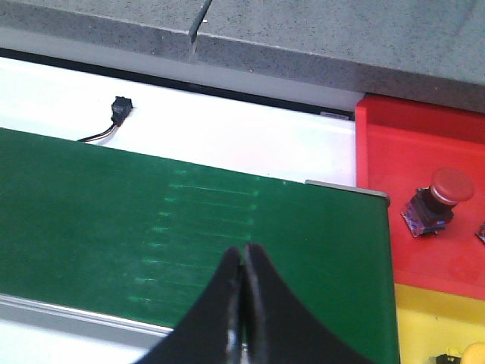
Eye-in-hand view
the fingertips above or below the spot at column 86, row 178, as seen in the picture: below
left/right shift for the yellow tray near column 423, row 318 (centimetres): right 16.6
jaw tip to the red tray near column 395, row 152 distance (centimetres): 40.5
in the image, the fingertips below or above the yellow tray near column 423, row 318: above
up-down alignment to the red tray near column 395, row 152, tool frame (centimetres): down 6.9
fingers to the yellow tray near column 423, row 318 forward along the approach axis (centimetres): 17.4
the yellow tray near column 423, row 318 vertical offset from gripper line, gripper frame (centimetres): down 17.4
